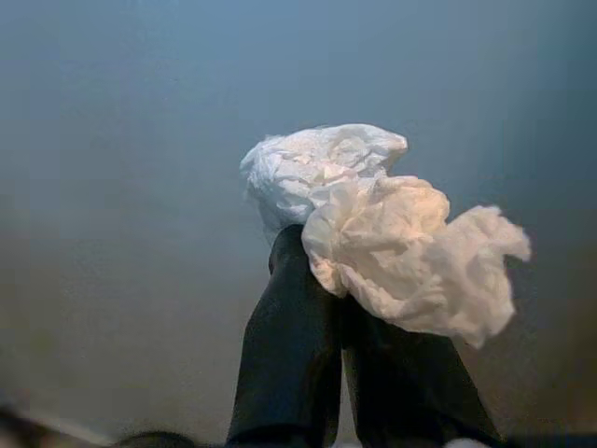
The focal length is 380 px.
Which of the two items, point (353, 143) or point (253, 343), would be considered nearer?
point (253, 343)

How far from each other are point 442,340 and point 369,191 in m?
0.030

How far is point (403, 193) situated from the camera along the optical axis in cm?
7.0

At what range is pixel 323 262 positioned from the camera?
0.231ft

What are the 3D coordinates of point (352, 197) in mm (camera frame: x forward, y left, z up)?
(74, -10, 4)

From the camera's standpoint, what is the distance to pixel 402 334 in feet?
0.205

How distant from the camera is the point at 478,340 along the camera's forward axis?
0.060 metres

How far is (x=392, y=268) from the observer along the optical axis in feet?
0.208

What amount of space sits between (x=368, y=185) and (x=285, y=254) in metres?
0.022

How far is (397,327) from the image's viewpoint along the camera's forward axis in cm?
6.3

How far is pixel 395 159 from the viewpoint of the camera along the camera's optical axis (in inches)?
3.81

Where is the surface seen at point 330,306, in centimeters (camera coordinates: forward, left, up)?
(6.6, -0.5, -1.5)

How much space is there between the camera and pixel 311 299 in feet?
0.211

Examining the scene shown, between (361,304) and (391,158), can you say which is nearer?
(361,304)

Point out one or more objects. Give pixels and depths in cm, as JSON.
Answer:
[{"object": "crumpled white tissue wad", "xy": [377, 228], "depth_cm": 6.5}]

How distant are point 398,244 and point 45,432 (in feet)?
3.421
